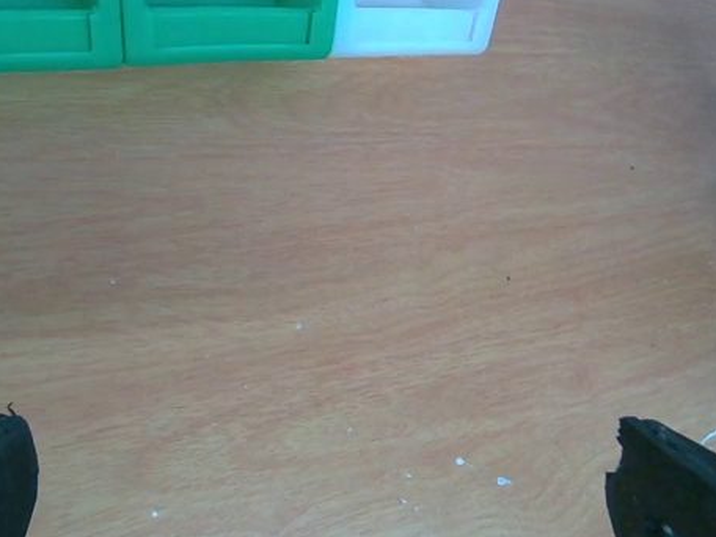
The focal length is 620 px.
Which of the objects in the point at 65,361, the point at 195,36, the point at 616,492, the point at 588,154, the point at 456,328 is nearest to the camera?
the point at 616,492

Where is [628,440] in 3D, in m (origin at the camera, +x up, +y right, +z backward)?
(-0.025, 0.039, -0.092)

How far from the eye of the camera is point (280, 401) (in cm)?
31.9

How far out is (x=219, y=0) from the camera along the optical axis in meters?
0.371

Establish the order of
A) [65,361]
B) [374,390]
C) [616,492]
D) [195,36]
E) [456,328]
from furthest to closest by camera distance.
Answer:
[456,328] → [374,390] → [195,36] → [65,361] → [616,492]

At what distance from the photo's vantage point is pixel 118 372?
28.9 centimetres

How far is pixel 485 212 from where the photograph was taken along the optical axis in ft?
1.351

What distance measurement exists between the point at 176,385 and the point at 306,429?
7.1 cm

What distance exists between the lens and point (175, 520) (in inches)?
11.11

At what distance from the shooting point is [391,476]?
1.093ft

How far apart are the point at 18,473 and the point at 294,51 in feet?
0.987

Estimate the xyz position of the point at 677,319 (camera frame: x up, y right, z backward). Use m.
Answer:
(-0.036, 0.228, -0.457)

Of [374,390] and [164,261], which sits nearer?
[164,261]

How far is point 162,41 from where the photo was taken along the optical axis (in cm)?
30.4

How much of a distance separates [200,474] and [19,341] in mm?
105

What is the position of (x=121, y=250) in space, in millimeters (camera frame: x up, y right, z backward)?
(9, -121, -305)

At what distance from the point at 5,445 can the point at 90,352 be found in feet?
0.709

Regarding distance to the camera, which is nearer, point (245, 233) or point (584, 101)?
point (245, 233)

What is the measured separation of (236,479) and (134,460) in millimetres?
49

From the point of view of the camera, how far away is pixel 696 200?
19.94 inches

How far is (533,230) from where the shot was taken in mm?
425

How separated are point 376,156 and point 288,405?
165 millimetres

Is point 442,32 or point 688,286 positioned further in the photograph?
point 688,286
